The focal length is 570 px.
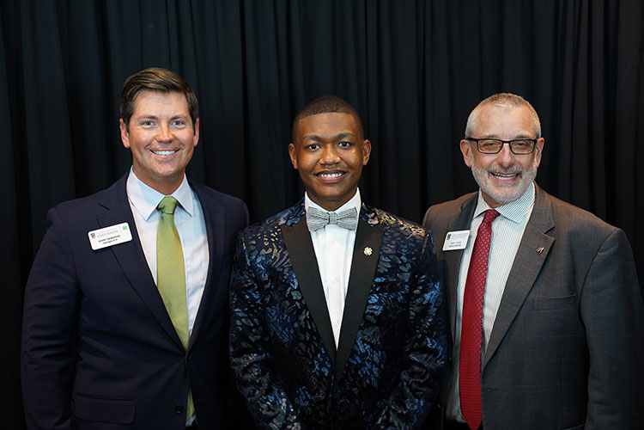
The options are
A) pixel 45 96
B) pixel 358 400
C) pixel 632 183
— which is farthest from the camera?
pixel 632 183

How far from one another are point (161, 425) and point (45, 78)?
1.71 m

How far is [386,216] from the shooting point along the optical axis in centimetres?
229

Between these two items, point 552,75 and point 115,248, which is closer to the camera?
point 115,248

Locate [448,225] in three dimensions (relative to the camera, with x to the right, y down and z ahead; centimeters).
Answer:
(59, 5, 262)

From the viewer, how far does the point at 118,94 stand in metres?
2.87

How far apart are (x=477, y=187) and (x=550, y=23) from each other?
1.04 metres

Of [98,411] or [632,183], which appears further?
[632,183]

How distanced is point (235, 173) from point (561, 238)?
167 centimetres

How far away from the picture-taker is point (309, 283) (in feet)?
6.97

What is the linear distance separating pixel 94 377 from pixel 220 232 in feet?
2.46

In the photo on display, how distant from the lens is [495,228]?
2441 millimetres

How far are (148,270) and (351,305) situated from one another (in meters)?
0.81

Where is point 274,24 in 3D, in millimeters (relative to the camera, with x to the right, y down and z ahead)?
(-259, -1034, 3074)

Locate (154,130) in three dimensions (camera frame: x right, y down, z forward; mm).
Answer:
(-678, -343, 2295)

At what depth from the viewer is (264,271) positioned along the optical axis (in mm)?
2156

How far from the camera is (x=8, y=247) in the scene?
2656 mm

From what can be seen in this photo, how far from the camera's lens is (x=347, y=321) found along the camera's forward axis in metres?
2.09

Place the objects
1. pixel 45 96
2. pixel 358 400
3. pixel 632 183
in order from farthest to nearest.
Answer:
pixel 632 183, pixel 45 96, pixel 358 400

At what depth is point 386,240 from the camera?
86.6 inches

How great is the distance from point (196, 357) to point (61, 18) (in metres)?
1.80

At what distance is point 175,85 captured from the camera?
7.68 ft
